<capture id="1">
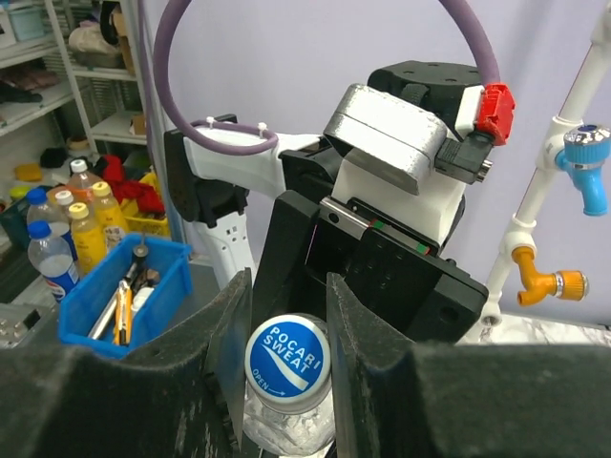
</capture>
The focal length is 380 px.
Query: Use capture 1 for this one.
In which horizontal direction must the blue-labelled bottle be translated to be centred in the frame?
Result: Right.
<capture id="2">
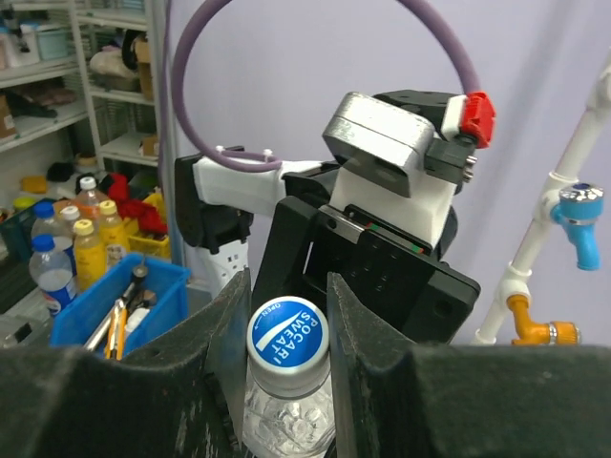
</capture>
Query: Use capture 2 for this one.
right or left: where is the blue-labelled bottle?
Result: Left.
